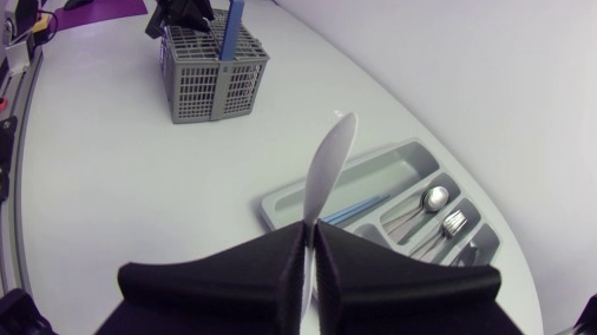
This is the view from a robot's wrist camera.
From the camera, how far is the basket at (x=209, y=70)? ~34.7 cm
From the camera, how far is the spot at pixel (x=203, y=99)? ~38.5 cm
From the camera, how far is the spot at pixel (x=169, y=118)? ~40.2 cm
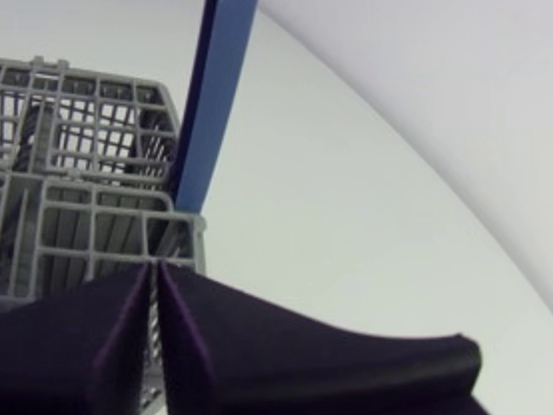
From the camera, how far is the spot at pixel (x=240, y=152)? ~39.6 cm
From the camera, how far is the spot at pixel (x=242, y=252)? ~32.2 cm
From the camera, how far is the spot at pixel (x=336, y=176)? ~43.2 cm
